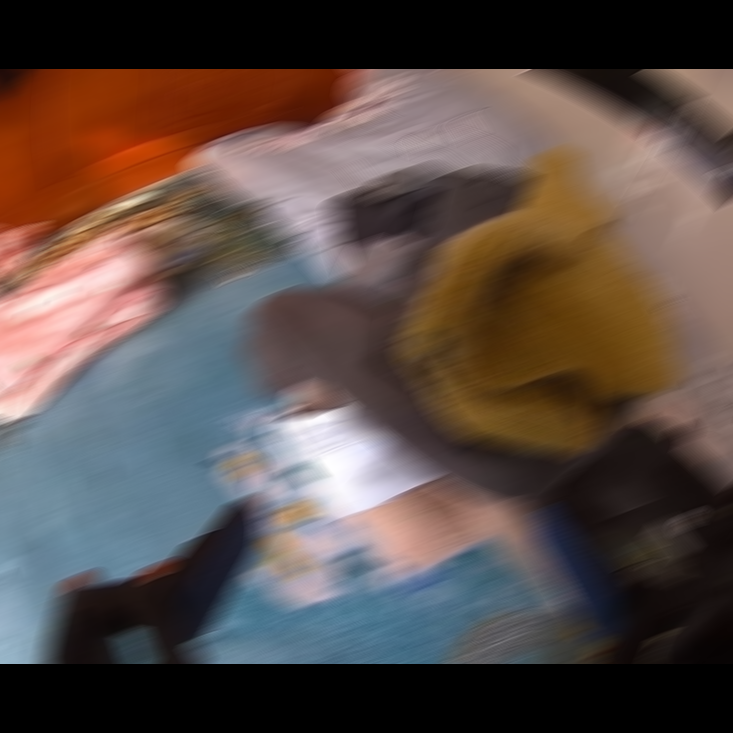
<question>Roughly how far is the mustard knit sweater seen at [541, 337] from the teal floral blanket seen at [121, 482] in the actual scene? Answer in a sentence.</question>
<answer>The real-world distance between the mustard knit sweater seen at [541, 337] and the teal floral blanket seen at [121, 482] is approximately 34.9 centimeters.</answer>
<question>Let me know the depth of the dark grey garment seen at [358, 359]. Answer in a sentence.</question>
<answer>From the viewpoint of this photo, the dark grey garment seen at [358, 359] is 23.5 centimeters away.</answer>
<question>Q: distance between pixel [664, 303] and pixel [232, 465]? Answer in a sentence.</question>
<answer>The Euclidean distance from pixel [664, 303] to pixel [232, 465] measures 115.4 centimeters.</answer>
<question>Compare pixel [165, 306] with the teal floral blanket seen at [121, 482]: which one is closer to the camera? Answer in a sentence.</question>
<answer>From the camera's viewpoint, the closer of pixel [165, 306] and the teal floral blanket seen at [121, 482] is the teal floral blanket seen at [121, 482].</answer>
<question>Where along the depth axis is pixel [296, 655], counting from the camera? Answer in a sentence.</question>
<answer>Pixel [296, 655] has a depth from the camera of 17.9 centimeters.</answer>
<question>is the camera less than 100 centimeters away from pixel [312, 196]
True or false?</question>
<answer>True</answer>
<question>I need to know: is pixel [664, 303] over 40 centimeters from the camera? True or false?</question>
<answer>True</answer>
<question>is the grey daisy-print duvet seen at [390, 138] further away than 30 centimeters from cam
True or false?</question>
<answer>True</answer>
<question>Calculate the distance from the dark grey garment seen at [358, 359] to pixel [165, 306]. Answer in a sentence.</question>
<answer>Taking depth into account, the dark grey garment seen at [358, 359] and pixel [165, 306] are 31.0 centimeters apart.</answer>
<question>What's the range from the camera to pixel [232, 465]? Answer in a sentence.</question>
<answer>In this image, the depth of pixel [232, 465] is roughly 27.6 centimeters.</answer>
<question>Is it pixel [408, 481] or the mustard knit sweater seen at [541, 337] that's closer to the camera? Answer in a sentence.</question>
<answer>Between pixel [408, 481] and the mustard knit sweater seen at [541, 337], the one closer to the camera is the mustard knit sweater seen at [541, 337].</answer>
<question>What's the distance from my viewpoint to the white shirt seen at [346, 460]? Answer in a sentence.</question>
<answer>The distance between the lens and the white shirt seen at [346, 460] is 22.9 centimeters.</answer>
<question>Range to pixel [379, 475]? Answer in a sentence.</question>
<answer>Pixel [379, 475] appears at a camera distance of 21.2 centimeters.</answer>
